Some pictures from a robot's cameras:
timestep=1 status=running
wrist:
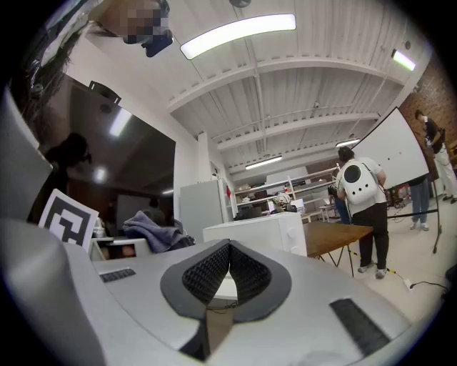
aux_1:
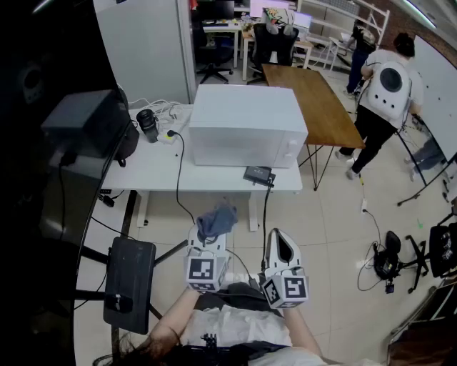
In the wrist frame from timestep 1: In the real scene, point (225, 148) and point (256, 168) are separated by six feet, point to point.
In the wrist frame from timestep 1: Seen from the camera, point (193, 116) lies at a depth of six feet.
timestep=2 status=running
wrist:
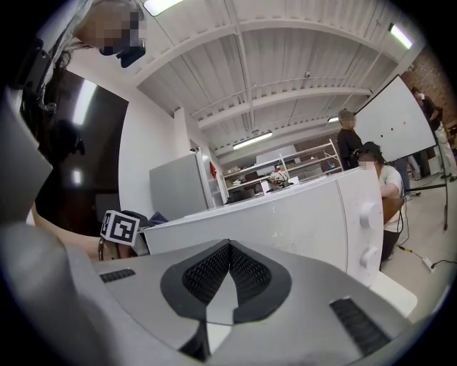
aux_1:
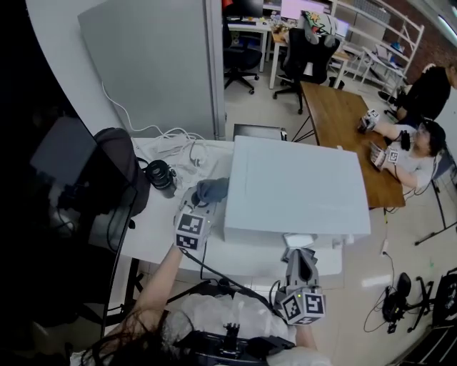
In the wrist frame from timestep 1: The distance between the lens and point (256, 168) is fourteen feet.
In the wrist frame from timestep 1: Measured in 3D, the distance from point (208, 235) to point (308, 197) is seventeen feet.
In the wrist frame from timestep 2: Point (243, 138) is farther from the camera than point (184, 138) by six feet.
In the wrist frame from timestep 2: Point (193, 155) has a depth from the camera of three feet.
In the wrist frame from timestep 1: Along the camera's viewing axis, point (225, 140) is nine feet out.
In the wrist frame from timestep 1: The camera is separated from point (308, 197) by fourteen feet.
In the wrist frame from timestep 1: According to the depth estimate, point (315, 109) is six feet from the camera.
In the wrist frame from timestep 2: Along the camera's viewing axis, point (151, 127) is four feet out.
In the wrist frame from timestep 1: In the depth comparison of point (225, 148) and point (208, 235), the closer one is point (208, 235).
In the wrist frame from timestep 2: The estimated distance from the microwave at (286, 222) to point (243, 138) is twelve feet.
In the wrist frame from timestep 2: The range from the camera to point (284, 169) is ten feet.
